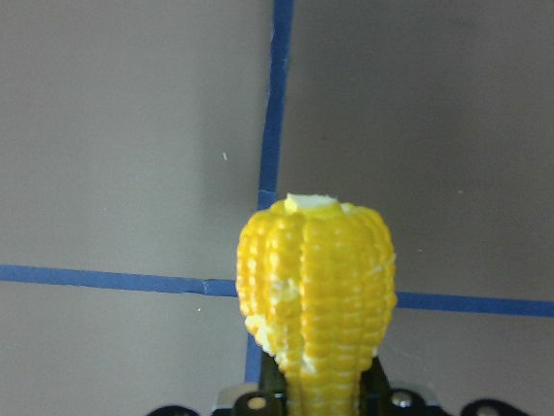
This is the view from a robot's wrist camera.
Query: How far back is point x=88, y=339 relative to point x=432, y=58, as seen by the camera? Measure in centimetres. Round it.
Result: 4cm
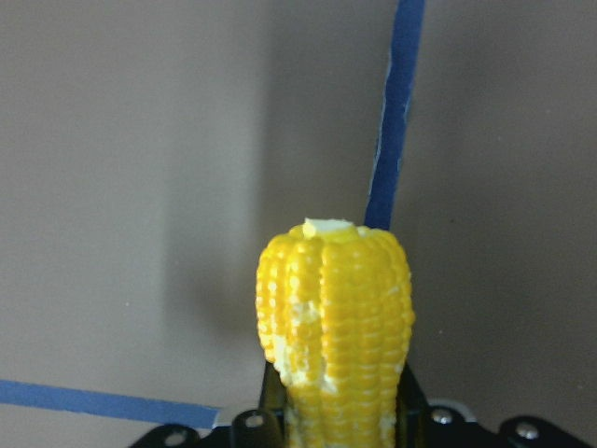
Query: How far back is point x=54, y=167 relative to point x=441, y=403, as seen by the camera? Measure in centimetres. Round it.
Result: 4cm
